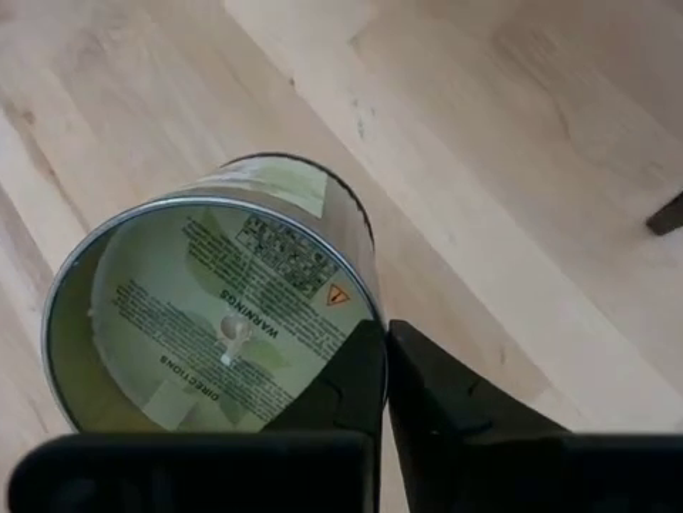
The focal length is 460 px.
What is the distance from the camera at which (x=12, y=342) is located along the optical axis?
1.174 feet

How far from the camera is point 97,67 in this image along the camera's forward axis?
0.370 meters

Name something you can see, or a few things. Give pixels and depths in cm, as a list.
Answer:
- tin candle jar (216,291): 12.1 cm

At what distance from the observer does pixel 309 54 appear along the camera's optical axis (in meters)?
0.323

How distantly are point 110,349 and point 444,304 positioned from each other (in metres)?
0.206

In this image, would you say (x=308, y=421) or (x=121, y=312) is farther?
(x=121, y=312)

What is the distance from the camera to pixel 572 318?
26.3 cm

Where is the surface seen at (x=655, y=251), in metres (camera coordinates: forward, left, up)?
(0.256, -0.174, 0.003)

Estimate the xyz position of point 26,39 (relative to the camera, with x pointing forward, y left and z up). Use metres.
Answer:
(0.394, 0.273, 0.188)

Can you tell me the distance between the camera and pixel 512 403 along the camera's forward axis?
0.066 metres

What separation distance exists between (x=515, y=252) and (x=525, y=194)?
0.036 meters

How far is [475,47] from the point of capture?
0.294m

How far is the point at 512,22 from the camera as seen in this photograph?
290 millimetres

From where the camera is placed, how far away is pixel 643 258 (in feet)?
0.845

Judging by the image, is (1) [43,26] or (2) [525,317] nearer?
(2) [525,317]

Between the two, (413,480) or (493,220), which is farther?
(493,220)

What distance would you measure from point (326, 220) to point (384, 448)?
0.214 metres

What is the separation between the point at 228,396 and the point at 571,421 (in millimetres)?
214
